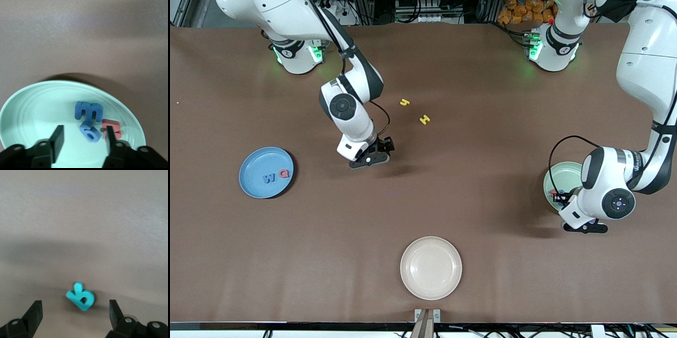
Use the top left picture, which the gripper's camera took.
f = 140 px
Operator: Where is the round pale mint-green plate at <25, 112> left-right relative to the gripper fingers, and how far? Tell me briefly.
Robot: 86 millimetres to the left, roughly.
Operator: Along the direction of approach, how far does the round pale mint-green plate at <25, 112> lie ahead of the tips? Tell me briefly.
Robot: 29 millimetres along the approach axis.
